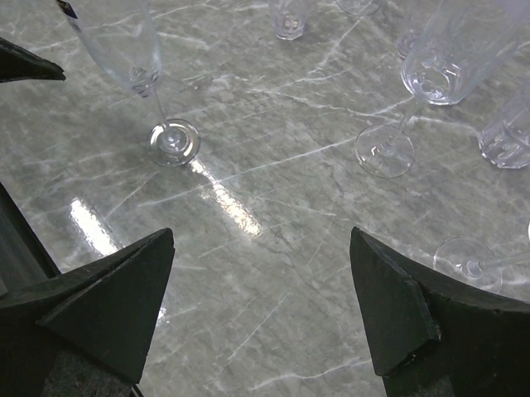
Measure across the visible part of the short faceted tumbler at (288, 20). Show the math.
True size ~ 5.2 cm
Edges: (271, 20), (306, 20)
Apparent size = 306 - 271 = 35 px
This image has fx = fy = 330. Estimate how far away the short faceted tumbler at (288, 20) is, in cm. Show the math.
Distance from the camera = focal length * true size / apparent size = 330 * 5.2 / 35 = 49.0 cm
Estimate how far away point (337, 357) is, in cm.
31.9
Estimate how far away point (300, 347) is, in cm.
32.2
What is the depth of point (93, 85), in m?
0.430
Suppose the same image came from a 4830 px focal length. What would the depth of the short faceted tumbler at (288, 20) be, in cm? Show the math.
Distance from the camera = focal length * true size / apparent size = 4830 * 5.2 / 35 = 717.6 cm
